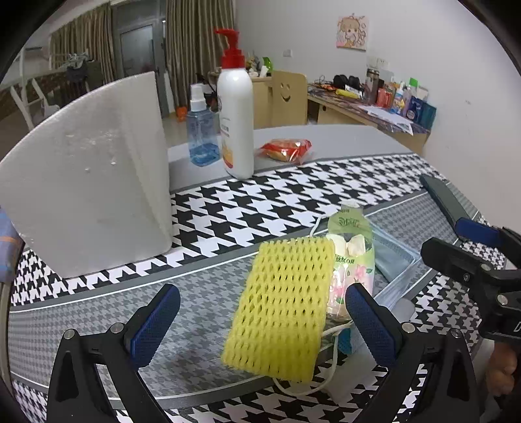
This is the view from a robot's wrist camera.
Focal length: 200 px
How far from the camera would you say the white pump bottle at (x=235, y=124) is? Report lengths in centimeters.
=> I'd say 20.6 centimeters.
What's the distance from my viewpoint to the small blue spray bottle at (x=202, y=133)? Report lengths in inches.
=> I'd estimate 10.1 inches.
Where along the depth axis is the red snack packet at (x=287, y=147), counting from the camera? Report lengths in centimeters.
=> Approximately 28.7 centimeters.
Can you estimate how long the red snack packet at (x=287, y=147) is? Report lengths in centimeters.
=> Around 7.4 centimeters long.
